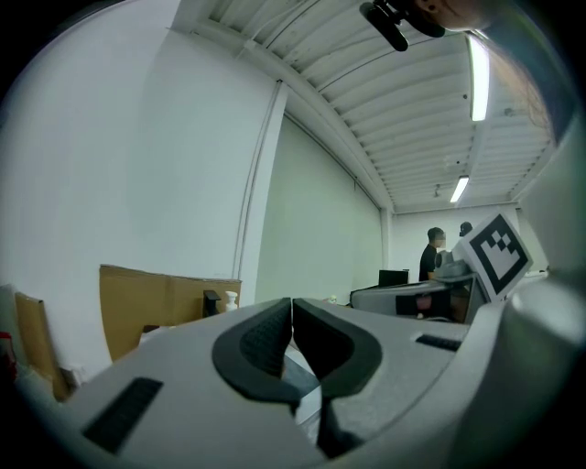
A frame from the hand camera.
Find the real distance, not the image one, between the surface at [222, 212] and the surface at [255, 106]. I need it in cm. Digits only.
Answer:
83.6
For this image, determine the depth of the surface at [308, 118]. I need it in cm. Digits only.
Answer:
132.7
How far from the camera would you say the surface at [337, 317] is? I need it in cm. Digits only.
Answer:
7.3
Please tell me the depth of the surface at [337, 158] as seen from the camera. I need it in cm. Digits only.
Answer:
190.2
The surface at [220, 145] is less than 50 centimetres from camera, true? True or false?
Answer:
false
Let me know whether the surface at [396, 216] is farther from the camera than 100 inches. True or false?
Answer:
true
